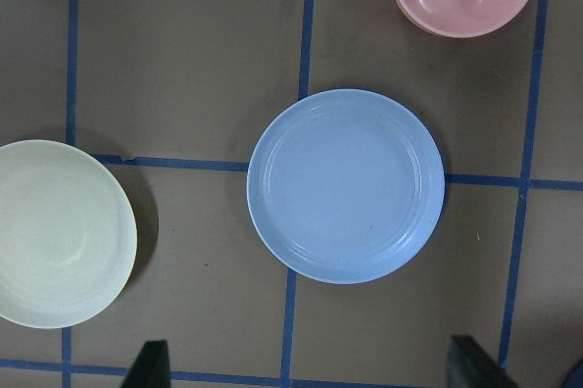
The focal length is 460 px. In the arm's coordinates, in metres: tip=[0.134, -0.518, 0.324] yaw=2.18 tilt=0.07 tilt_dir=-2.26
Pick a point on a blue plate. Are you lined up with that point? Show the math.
Blue plate: pixel (345, 186)
Going straight down, the gripper lands at: (290, 225)
Gap right in the picture ≈ 0.060 m
Gap up in the picture ≈ 0.040 m
Picture right, in the arm's axes = (cos(yaw), sin(yaw)) = (cos(2.18), sin(2.18)) = (-0.572, 0.820)
Picture up, in the arm's axes = (-sin(yaw), cos(yaw)) = (-0.820, -0.572)
Move = gap right · picture right + gap up · picture up = 0.060 · (-0.572, 0.820) + 0.040 · (-0.820, -0.572) = (-0.067, 0.026) m
Target = tip + move = (0.134, -0.518) + (-0.067, 0.026) = (0.067, -0.492) m
Length of the move = √((-0.067)² + 0.026²) = 0.072 m
Lined up (within 0.02 m)? 0.072 ≥ 0.02, so no
